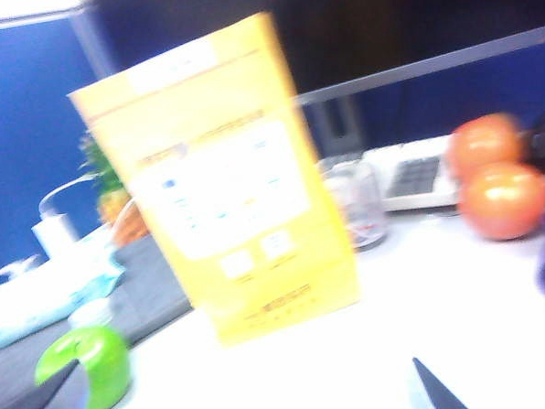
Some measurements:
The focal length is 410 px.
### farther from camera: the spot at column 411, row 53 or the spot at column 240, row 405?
The spot at column 411, row 53.

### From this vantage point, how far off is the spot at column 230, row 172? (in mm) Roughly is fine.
Roughly 350 millimeters.

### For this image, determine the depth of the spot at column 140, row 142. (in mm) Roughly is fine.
Roughly 337 millimeters.

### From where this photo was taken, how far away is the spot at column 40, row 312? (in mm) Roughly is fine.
Roughly 547 millimeters.

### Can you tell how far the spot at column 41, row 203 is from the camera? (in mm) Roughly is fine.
Roughly 809 millimeters.

